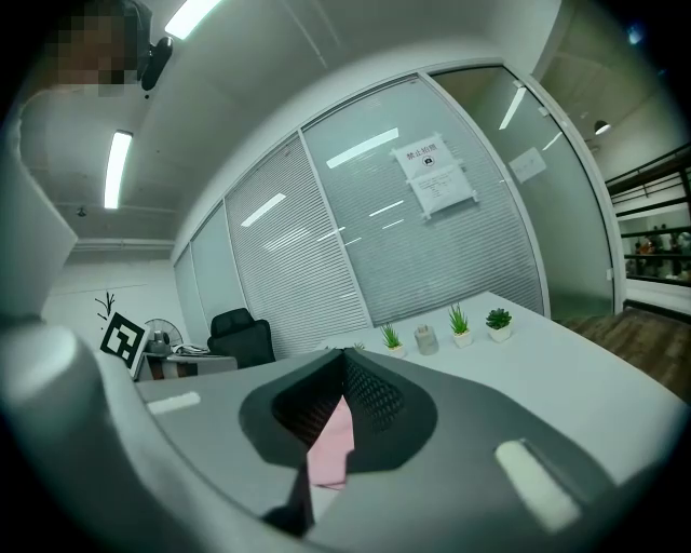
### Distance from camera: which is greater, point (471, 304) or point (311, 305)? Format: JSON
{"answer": "point (311, 305)"}

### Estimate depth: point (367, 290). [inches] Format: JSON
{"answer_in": 39.4}

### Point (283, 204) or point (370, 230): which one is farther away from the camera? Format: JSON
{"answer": "point (283, 204)"}

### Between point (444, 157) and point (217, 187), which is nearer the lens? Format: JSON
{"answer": "point (444, 157)"}

